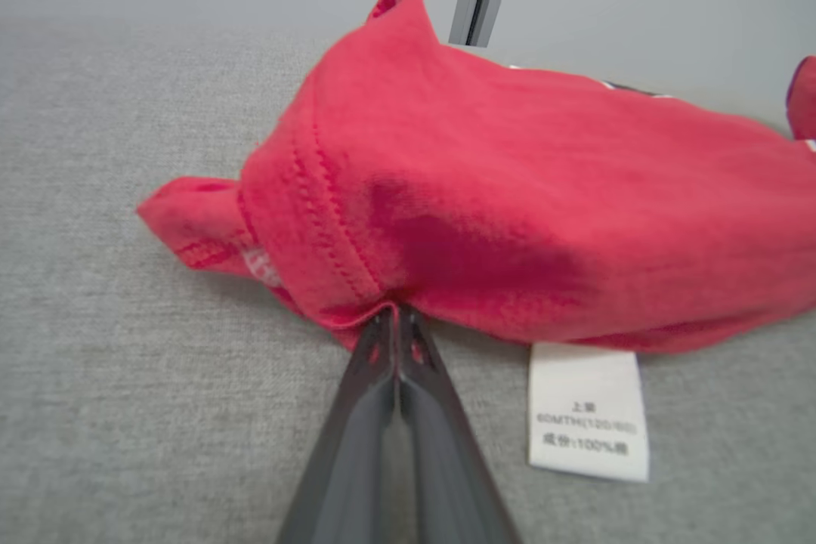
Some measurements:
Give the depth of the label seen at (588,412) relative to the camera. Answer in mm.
93
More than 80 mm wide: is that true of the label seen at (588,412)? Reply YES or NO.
NO
